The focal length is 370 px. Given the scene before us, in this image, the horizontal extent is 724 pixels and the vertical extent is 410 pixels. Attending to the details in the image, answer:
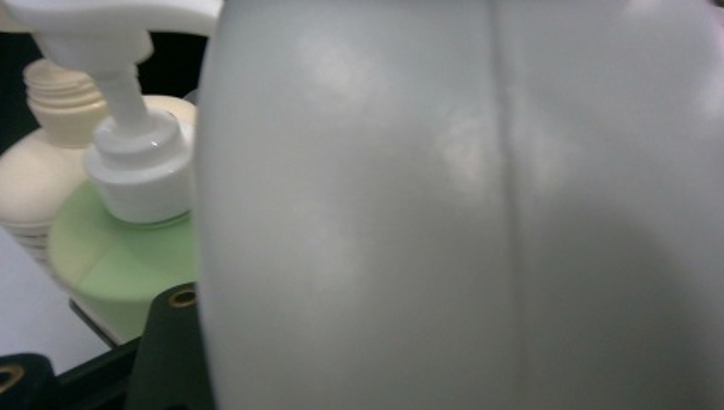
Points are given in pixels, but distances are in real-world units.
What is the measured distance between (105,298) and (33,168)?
9.0 centimetres

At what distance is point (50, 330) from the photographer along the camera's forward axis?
28.8 centimetres

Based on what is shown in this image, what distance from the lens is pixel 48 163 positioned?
0.15m

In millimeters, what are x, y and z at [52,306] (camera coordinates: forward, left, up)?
(301, 253, -84)

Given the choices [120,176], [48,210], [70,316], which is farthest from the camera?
[70,316]

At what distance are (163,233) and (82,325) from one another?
25.0cm

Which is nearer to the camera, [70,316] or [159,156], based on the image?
[159,156]

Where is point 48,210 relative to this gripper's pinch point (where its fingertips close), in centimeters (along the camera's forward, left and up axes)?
(3.8, 13.6, 0.4)

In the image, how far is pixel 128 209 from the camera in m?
0.12

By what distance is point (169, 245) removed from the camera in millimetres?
114

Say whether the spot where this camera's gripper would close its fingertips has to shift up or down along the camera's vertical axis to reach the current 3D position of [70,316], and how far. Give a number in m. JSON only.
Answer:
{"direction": "down", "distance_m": 0.084}

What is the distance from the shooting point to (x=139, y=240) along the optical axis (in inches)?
4.73

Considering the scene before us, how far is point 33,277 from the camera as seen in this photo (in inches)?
12.54

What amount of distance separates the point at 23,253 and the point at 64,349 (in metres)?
0.12

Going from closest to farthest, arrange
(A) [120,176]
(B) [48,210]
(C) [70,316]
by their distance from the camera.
1. (A) [120,176]
2. (B) [48,210]
3. (C) [70,316]

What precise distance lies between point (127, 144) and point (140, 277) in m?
0.04

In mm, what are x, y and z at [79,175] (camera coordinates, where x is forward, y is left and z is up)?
(155, 119, 12)

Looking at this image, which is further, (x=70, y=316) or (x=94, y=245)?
(x=70, y=316)

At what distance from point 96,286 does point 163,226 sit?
0.03 m

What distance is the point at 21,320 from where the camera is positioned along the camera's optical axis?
0.959 feet

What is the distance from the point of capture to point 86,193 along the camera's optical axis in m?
0.14

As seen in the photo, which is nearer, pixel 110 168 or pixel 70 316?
pixel 110 168

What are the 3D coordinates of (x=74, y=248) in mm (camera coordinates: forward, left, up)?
(121, 94, -15)

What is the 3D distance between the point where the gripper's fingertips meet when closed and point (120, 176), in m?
0.08

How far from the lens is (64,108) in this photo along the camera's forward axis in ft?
0.50

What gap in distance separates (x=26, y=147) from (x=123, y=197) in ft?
0.28
